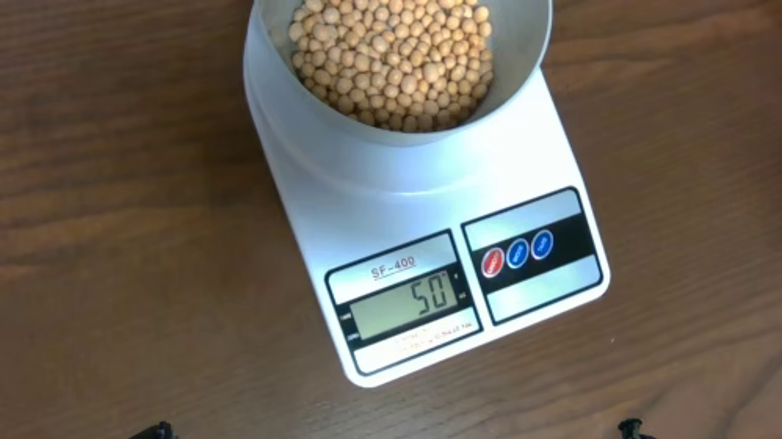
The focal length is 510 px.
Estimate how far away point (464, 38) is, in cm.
24.1
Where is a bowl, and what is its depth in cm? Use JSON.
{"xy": [517, 57], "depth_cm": 22.5}
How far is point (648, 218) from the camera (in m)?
0.300
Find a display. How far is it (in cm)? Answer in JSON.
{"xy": [423, 297], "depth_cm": 25.6}
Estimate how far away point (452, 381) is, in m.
0.274
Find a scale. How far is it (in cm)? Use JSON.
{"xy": [444, 226], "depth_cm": 25.8}
